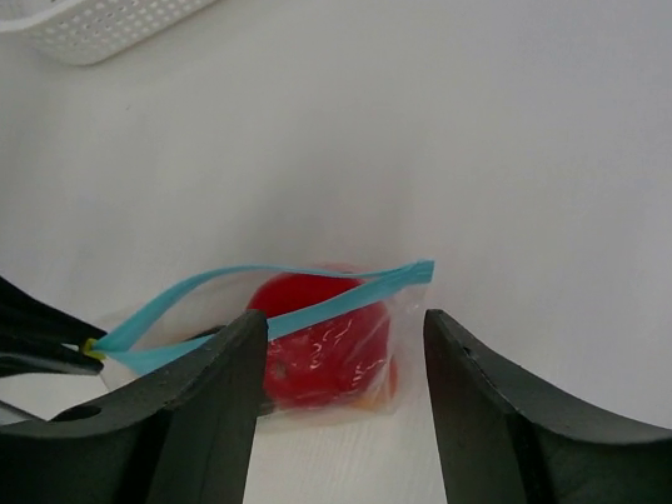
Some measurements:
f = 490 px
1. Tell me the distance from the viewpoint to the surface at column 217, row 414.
3.7 inches
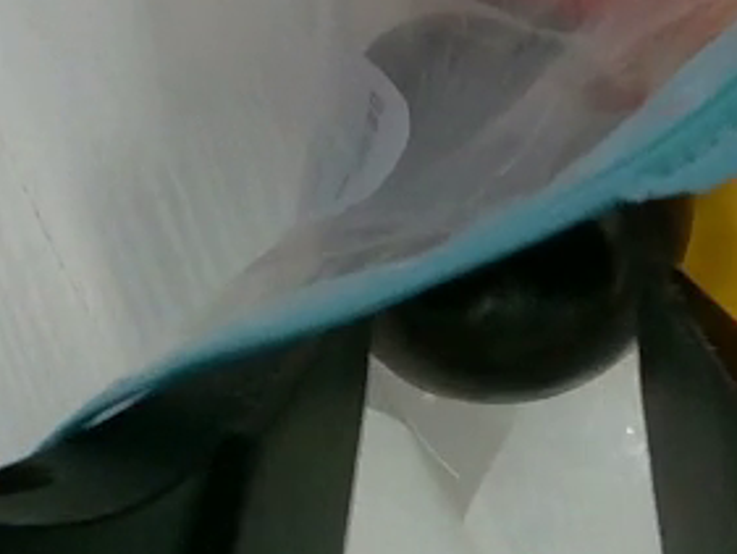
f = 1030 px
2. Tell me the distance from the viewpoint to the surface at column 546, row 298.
5.0 inches
